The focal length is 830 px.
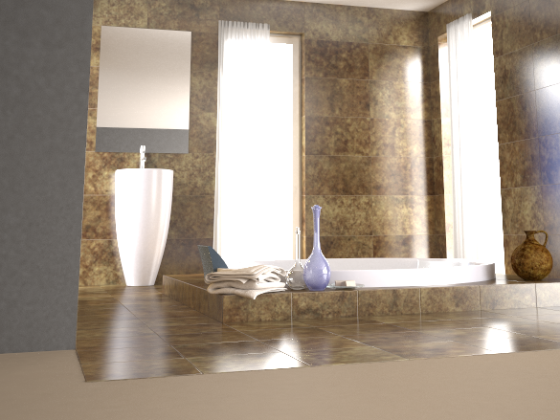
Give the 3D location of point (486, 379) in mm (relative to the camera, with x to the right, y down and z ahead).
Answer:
(581, 465, 2419)

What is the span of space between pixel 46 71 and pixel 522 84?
13.7 ft

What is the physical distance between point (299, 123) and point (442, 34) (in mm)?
1593

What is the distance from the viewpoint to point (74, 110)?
323 cm

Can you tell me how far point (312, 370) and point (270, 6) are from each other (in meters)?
5.33

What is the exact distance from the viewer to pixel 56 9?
3.21 metres

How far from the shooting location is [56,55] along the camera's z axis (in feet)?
10.5

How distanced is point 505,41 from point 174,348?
4.37 metres

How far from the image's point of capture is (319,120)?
753 cm

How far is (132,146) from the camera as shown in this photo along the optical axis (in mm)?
7068

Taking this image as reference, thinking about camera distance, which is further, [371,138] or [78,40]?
[371,138]

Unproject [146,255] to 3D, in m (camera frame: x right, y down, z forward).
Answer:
(-1.03, 0.33, 6.71)

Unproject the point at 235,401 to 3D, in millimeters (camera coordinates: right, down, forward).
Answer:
(-108, 464, 2205)

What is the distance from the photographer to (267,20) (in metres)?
7.41

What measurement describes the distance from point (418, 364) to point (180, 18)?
516 centimetres

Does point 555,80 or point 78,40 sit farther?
point 555,80

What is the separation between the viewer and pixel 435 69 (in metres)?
7.73

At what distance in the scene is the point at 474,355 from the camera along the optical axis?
2860 mm

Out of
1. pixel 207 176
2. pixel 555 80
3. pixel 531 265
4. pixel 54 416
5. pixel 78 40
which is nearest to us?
pixel 54 416

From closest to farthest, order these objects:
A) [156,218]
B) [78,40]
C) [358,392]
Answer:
[358,392] → [78,40] → [156,218]

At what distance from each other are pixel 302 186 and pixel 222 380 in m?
5.12

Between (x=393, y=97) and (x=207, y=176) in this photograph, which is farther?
(x=393, y=97)

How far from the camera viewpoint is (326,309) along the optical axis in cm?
413
